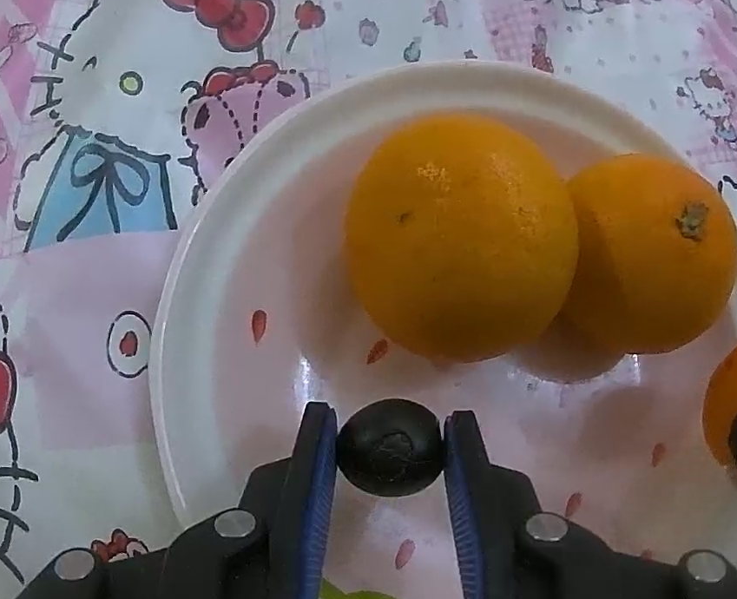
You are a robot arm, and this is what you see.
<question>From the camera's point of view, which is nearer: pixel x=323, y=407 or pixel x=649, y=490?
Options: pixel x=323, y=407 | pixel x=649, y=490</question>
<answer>pixel x=323, y=407</answer>
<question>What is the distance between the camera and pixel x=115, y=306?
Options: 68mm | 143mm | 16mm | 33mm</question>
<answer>143mm</answer>
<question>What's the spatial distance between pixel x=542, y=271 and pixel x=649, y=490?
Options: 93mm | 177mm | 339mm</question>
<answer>93mm</answer>
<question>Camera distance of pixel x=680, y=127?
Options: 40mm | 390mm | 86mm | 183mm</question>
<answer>183mm</answer>
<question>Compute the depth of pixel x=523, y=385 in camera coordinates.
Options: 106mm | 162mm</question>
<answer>162mm</answer>
